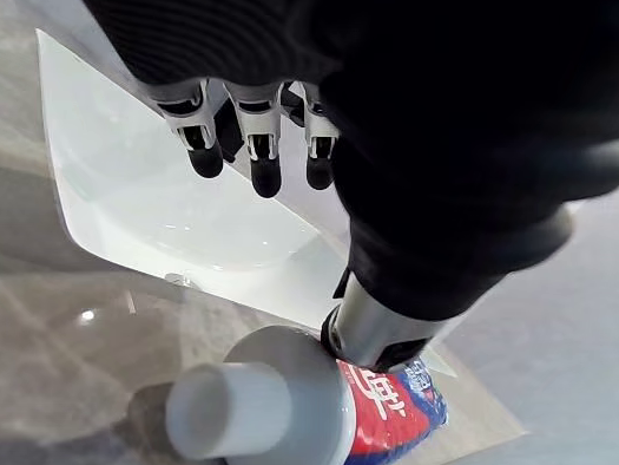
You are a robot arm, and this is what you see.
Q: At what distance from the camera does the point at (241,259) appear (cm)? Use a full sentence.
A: The camera sees the point at (241,259) at a depth of 51.8 cm.
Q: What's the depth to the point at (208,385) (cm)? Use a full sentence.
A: The z-distance from the camera to the point at (208,385) is 6.9 cm.
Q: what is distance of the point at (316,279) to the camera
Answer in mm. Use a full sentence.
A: From the viewpoint of this photo, the point at (316,279) is 566 mm away.
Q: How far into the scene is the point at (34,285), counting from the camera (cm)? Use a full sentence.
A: The distance from the camera to the point at (34,285) is 7.3 cm.
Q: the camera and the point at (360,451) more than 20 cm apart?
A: No
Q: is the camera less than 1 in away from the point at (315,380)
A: No
